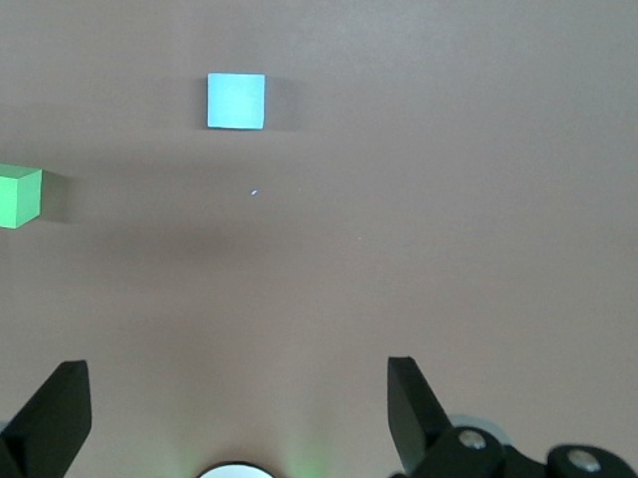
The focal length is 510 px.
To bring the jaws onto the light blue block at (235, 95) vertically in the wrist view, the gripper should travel 0.11 meters up.
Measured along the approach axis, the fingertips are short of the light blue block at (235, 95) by 0.40 meters.
